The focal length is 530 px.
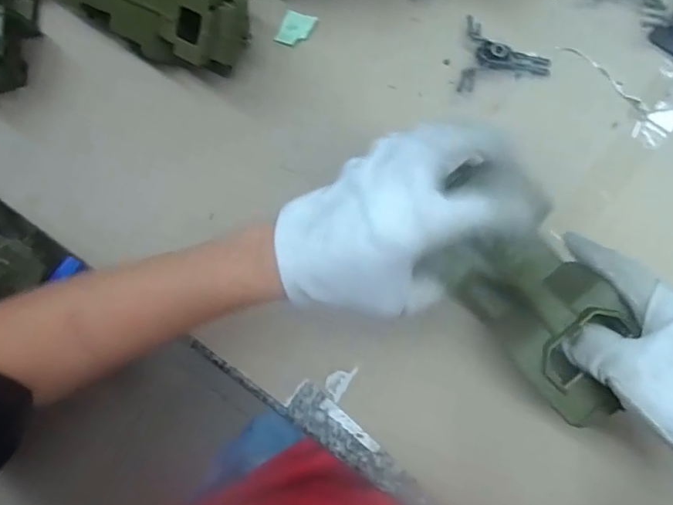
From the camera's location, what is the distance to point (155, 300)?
31.9cm

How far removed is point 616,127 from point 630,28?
0.312ft

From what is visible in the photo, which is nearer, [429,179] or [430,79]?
[429,179]

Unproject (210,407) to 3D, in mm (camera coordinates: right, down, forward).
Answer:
(-242, 300, 1027)

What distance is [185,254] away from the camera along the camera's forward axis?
1.061 feet

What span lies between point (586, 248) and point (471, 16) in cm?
25.3

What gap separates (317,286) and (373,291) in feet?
0.105

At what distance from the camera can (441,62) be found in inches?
18.06

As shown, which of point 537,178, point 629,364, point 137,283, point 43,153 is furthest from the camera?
point 43,153

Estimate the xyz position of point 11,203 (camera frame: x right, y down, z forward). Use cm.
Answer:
(-27.0, -4.1, 45.6)

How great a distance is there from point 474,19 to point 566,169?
0.514ft

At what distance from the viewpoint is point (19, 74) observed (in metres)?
0.480

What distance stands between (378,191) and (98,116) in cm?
32.8

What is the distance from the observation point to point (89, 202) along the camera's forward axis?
47.9 cm

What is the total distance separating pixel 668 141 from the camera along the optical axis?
42.5 centimetres

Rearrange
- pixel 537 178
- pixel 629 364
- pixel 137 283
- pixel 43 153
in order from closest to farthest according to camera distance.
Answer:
pixel 629 364, pixel 137 283, pixel 537 178, pixel 43 153

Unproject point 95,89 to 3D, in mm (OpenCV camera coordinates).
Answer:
(-218, -148, 493)

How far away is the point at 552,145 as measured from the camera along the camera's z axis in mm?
435

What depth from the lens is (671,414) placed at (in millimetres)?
263

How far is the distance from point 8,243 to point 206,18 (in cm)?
40.9

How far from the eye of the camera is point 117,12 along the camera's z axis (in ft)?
1.441

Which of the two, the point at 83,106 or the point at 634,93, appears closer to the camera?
the point at 634,93
